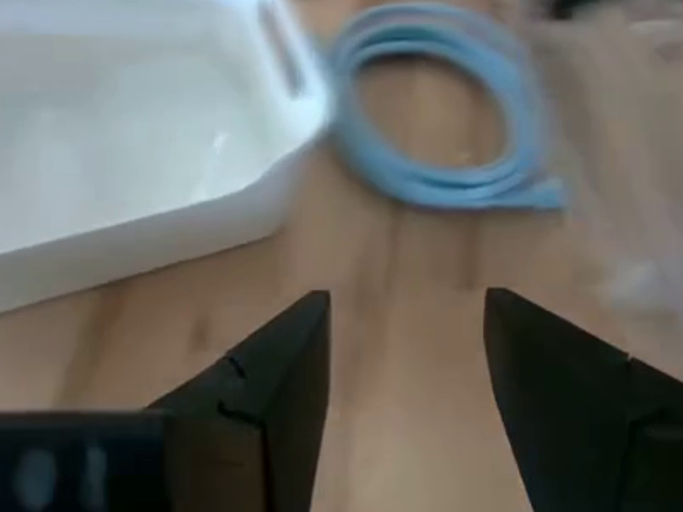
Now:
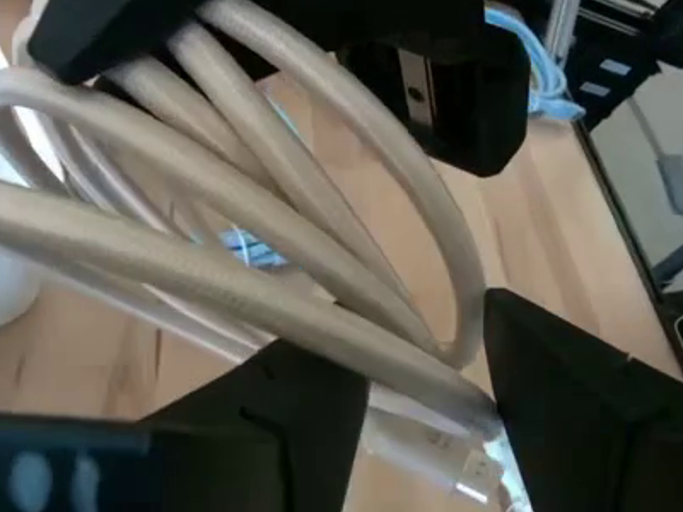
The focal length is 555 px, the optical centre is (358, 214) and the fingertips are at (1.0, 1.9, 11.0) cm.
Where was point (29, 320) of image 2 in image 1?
[284, 236]
